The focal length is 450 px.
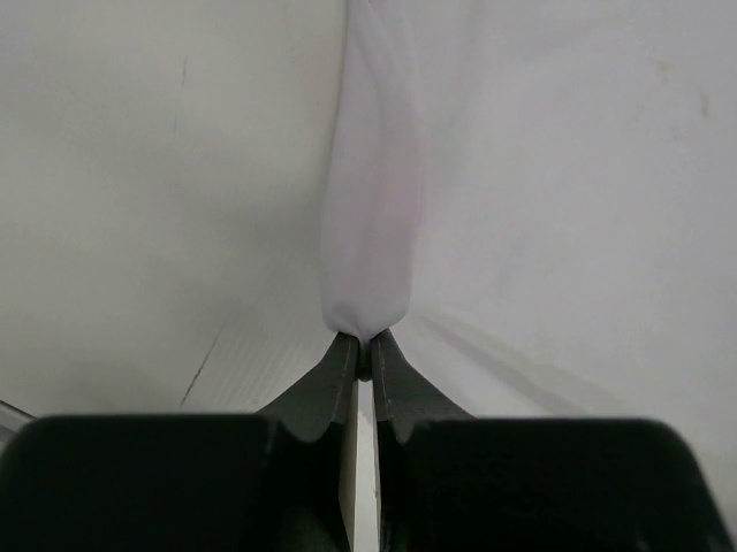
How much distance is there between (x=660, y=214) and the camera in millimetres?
290

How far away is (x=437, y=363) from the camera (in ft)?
0.913

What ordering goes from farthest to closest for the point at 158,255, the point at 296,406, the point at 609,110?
the point at 609,110, the point at 158,255, the point at 296,406

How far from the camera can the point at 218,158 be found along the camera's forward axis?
10.35 inches

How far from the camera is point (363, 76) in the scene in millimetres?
268

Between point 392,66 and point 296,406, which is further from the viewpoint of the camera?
point 392,66

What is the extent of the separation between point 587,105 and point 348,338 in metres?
0.248

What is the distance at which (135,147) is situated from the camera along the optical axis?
0.853 feet

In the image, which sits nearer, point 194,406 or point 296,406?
point 296,406

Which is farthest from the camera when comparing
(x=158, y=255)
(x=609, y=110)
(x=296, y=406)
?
(x=609, y=110)

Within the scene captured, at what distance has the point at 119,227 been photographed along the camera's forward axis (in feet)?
0.850

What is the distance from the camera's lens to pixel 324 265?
26.2cm

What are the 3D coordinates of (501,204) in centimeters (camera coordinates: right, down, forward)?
(8.1, -4.9, 27.9)

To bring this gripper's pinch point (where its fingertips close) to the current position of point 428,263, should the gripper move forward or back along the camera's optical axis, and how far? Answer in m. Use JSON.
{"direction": "forward", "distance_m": 0.126}

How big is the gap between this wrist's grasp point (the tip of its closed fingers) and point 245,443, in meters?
0.117

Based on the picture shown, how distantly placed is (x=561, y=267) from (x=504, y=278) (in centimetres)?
3.8

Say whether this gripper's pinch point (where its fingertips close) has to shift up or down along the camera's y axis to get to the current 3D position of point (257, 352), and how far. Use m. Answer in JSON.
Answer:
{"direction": "down", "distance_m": 0.024}

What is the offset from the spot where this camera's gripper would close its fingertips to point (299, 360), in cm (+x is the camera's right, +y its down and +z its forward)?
(-4.1, 2.9, 12.1)

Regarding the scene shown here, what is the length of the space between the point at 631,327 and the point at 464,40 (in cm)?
20.9

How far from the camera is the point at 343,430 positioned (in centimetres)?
7.1

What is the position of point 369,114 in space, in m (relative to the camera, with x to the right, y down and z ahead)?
(-0.001, -0.100, 0.268)

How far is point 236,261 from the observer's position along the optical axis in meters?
0.265

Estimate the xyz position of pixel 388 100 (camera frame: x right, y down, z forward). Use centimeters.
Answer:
(1.0, -10.9, 26.9)

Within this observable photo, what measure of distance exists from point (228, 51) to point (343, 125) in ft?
0.264

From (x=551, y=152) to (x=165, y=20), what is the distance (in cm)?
24.5

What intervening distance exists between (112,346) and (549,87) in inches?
12.13
